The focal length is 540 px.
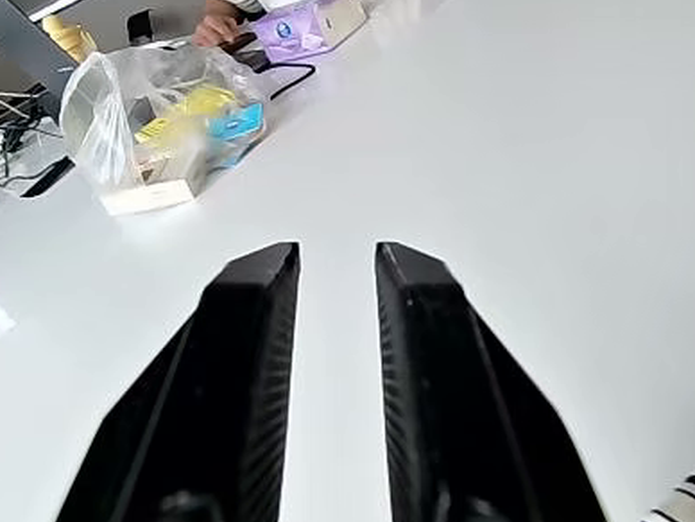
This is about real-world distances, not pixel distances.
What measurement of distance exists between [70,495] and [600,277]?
0.221 metres

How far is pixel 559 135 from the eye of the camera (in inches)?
13.12

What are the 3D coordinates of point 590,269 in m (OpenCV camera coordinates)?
(0.106, 0.004, 0.235)

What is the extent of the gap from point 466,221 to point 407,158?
4.36 inches

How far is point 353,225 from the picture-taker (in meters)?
0.357

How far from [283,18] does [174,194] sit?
1.203 feet

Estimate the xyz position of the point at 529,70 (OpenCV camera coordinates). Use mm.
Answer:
(146, -153, 428)

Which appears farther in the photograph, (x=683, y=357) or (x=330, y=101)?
(x=330, y=101)

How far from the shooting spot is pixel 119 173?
0.475 m

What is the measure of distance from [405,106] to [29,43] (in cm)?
63.8

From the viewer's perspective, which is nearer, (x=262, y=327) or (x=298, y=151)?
(x=262, y=327)

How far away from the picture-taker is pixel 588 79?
377mm

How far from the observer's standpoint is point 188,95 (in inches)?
22.81

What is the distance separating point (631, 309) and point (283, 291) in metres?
0.176

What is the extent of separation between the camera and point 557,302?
0.229m

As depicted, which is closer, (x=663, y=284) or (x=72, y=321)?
(x=663, y=284)

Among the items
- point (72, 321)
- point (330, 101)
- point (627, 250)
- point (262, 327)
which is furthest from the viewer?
point (330, 101)

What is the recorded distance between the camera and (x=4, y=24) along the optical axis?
0.781 meters

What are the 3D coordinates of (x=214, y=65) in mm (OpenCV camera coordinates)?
(-152, -224, 610)

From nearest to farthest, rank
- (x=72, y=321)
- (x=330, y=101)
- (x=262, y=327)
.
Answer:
(x=262, y=327), (x=72, y=321), (x=330, y=101)

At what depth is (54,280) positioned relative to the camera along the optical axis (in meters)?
0.504

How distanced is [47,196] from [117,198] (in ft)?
1.037

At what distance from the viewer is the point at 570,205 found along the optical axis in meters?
0.274
